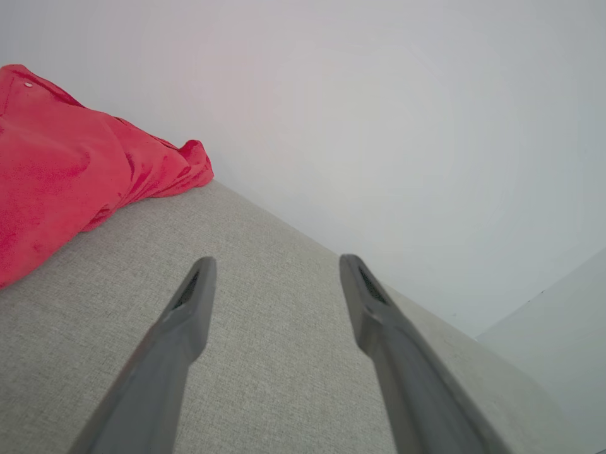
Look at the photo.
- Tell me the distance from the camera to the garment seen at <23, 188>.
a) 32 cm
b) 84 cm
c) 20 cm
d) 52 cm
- c
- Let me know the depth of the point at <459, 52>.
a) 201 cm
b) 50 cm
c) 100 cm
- b
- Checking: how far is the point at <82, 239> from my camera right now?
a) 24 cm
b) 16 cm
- a
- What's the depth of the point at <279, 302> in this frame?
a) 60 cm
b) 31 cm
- b
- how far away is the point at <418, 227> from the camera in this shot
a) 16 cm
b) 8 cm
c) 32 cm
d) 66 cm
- d
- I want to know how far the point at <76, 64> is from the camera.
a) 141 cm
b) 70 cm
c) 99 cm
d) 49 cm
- d
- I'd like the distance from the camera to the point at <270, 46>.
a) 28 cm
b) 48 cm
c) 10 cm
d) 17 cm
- b
